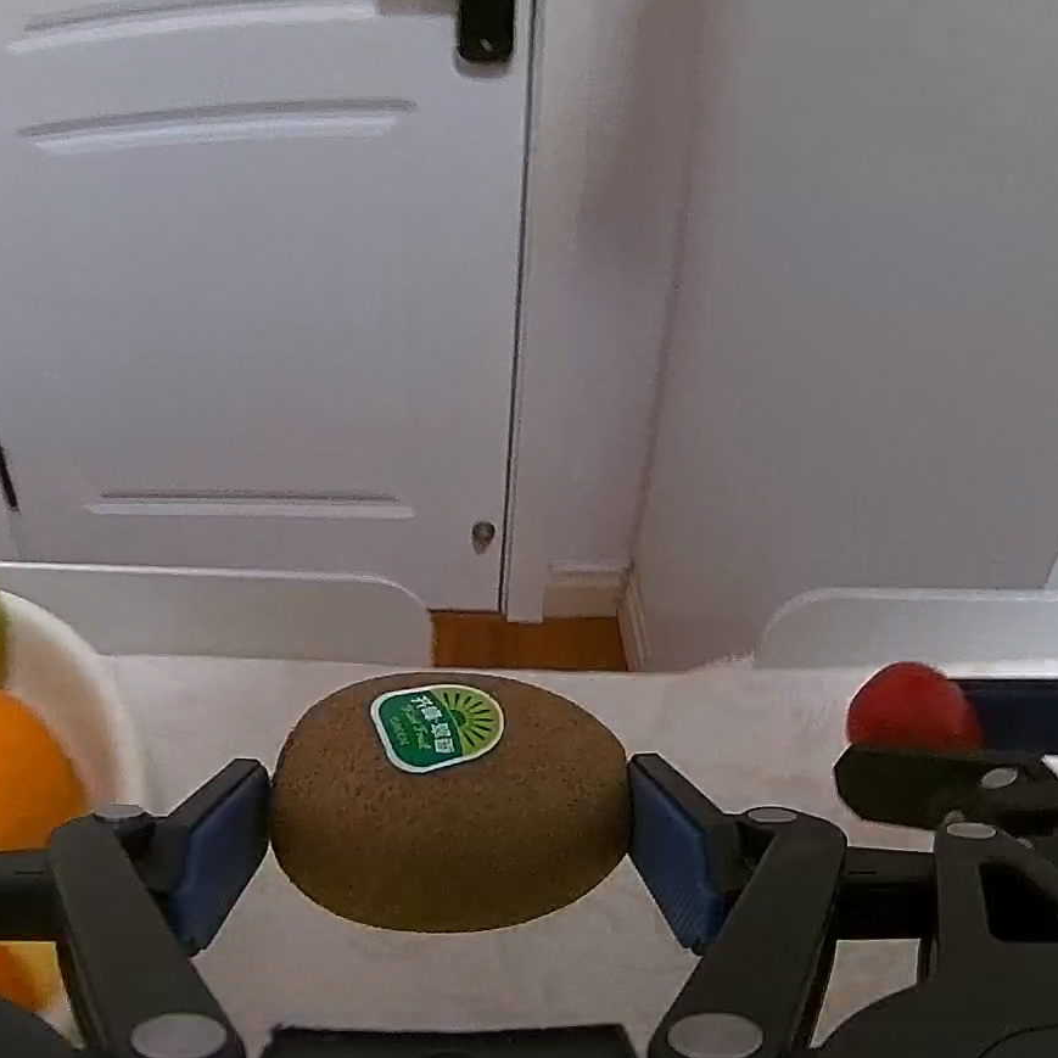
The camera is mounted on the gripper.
[request] If this photo were mirrored horizontally, which would appear on the right, the brown kiwi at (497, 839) or the small red fruit at (902, 706)?
[reply] The brown kiwi.
[request] Pushing the small red fruit at (902, 706) in a straight line until it touches the brown kiwi: which way does the small red fruit at (902, 706) travel in the camera's view, left or right?
[reply] Left.
[request] Would it be wrong to say the part of the smooth white bowl at (57, 673) is in the left half of the picture?
[reply] No.
